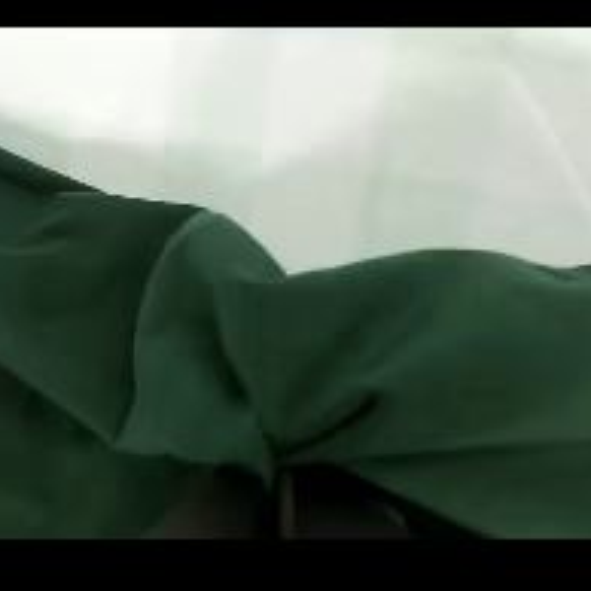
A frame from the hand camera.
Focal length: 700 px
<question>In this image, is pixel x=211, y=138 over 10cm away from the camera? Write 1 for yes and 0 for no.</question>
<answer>1</answer>
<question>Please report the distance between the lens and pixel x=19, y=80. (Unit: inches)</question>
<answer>Its depth is about 10.8in.</answer>
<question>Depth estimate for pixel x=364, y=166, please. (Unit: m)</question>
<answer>I'd estimate 0.247m.</answer>
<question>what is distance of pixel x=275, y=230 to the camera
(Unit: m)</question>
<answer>Around 0.260m.</answer>
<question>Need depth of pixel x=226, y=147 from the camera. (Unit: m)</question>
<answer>0.259m.</answer>
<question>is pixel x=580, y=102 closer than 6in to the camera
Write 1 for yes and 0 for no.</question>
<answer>0</answer>
